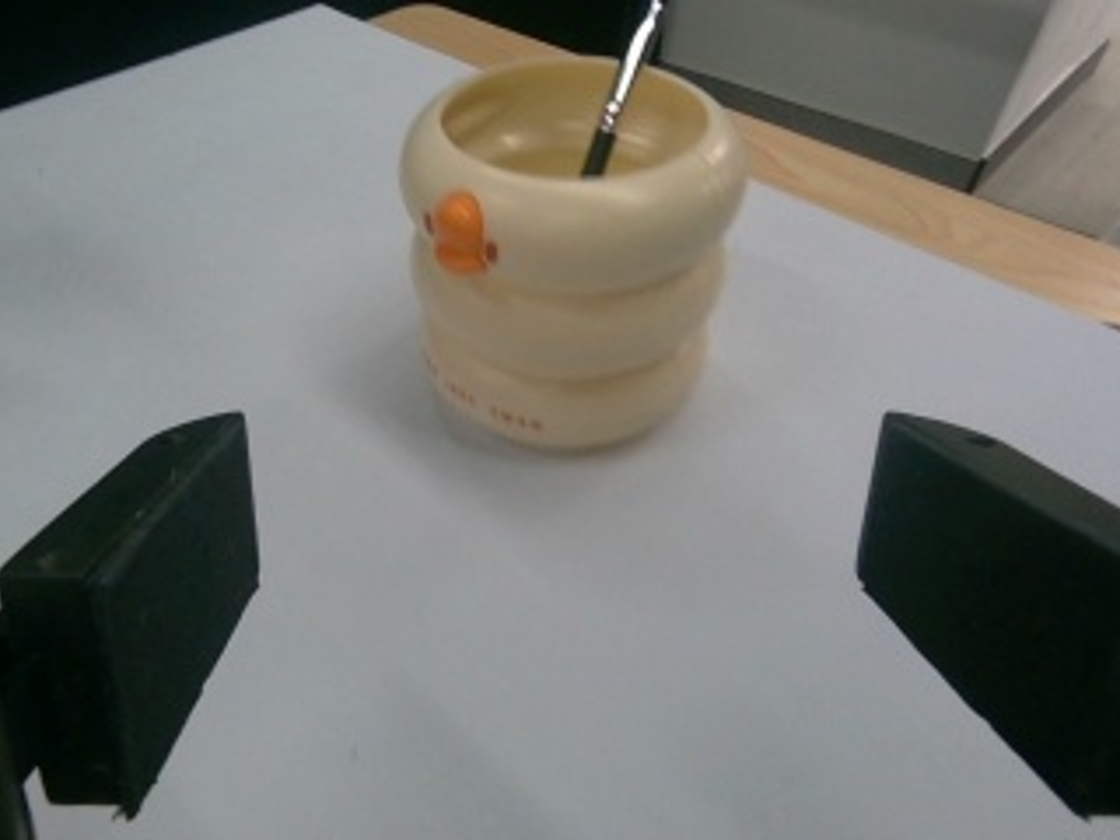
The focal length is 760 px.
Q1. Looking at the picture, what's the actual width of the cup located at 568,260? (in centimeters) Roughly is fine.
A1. 9 centimeters

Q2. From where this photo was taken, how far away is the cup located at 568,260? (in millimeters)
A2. 198 millimeters

